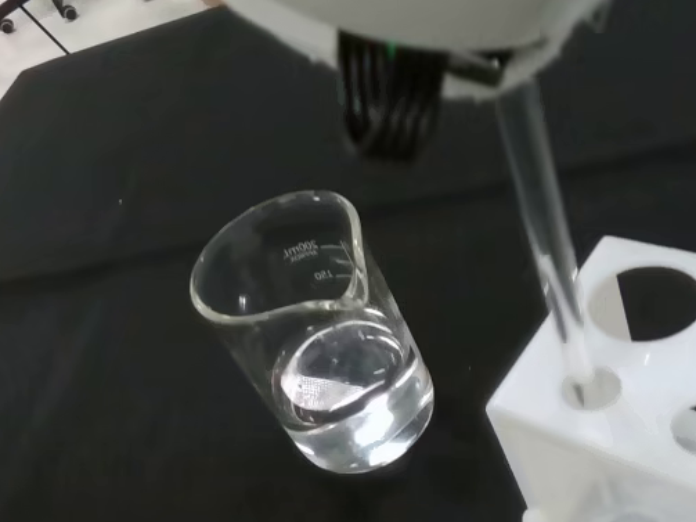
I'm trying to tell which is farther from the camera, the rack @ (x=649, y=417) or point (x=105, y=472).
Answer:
point (x=105, y=472)
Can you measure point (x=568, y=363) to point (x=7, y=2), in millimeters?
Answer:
3548 mm
